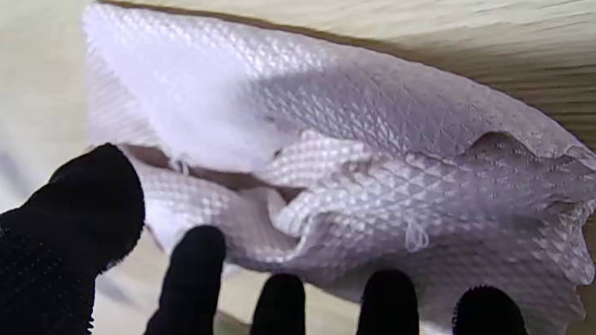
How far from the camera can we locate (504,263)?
121 millimetres

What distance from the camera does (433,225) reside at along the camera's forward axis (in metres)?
0.12

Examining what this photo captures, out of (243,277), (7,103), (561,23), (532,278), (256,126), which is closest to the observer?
(561,23)

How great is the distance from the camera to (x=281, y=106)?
13.3 centimetres

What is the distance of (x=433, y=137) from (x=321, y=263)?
0.184 feet

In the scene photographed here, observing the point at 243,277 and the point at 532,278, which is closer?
the point at 532,278

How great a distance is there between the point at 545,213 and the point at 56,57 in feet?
0.73

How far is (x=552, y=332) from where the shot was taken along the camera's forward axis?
127mm

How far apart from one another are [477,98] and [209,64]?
0.256 ft

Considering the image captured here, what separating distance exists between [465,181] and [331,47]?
47 millimetres

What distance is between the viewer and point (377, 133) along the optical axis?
11.4 centimetres

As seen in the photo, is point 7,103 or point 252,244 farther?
point 7,103

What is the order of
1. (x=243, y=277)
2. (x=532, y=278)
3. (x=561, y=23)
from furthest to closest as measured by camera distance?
(x=243, y=277), (x=532, y=278), (x=561, y=23)

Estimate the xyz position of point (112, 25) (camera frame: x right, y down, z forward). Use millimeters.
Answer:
(-69, -53, 163)

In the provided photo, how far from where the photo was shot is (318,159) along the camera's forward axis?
0.14 meters

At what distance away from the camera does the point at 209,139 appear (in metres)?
0.16

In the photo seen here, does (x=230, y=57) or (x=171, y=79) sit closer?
(x=230, y=57)

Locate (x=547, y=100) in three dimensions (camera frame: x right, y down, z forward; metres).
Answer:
(0.054, -0.014, 0.107)

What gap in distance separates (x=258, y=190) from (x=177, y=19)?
64 mm

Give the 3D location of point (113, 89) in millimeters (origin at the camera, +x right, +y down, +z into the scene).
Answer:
(-85, -36, 200)

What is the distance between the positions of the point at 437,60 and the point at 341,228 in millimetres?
52

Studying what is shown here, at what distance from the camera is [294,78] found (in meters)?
0.12

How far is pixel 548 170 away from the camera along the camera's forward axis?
0.10m
